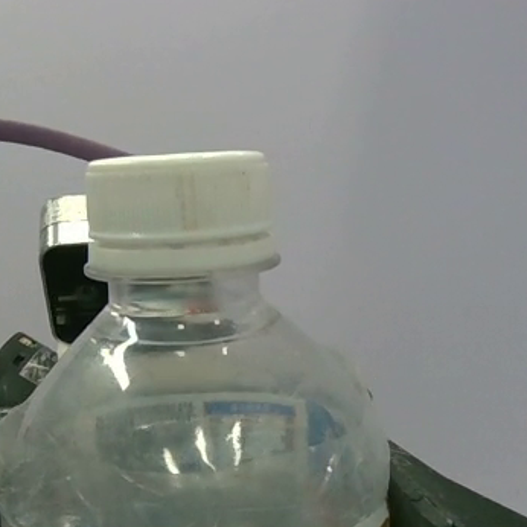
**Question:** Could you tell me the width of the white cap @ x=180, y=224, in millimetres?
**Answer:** 17 millimetres

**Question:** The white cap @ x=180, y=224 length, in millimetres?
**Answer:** 28 millimetres

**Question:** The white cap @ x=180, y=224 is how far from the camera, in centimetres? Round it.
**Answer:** 10 centimetres

